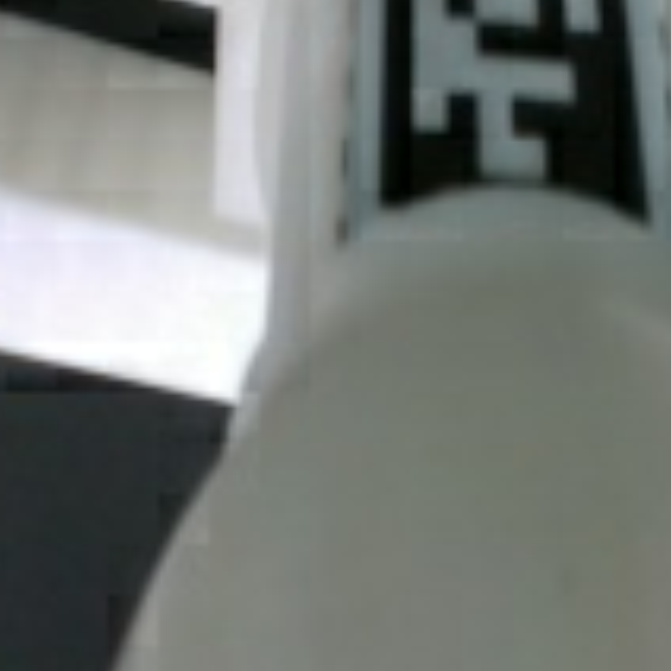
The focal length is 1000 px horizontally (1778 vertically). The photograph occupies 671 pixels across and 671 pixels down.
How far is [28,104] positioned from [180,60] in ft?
0.092

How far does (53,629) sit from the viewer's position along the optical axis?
258 mm

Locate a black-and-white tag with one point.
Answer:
(515,53)

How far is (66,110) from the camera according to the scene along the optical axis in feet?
0.598

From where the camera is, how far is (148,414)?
230mm

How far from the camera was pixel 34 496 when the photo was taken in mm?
240

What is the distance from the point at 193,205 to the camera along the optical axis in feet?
0.575

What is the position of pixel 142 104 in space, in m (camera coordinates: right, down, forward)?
(-0.035, -0.023, 0.186)

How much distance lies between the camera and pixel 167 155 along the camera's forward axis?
0.592 feet

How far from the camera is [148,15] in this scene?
0.628 feet

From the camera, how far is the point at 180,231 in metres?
0.173

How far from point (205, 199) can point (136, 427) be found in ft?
0.212

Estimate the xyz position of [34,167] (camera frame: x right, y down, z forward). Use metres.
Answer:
(-0.050, -0.016, 0.174)

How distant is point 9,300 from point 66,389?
5.0cm
